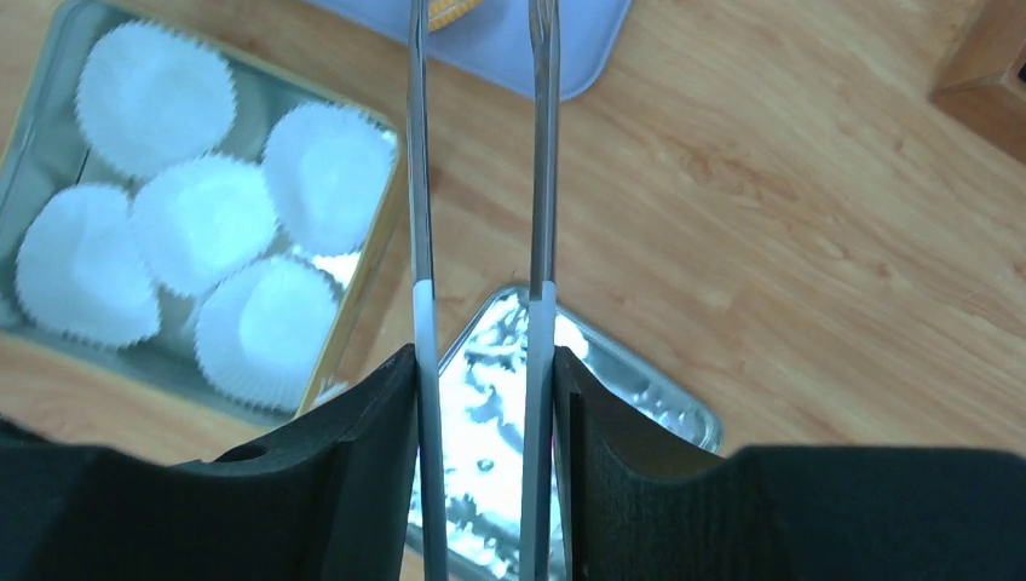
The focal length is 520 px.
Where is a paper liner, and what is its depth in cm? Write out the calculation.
Pixel: (155, 96)
Endpoints: (119, 170), (187, 36)
Apparent span = sqrt((187 - 119)^2 + (170 - 36)^2) = 150 px
True span ≈ 8.6 cm
Depth = focal length * true span / apparent span = 520 * 8.6 / 150 = 29.8 cm
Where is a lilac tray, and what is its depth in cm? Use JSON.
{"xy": [482, 42], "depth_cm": 31.4}
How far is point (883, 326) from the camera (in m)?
0.354
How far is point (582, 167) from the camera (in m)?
0.330
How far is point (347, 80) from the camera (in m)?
0.316
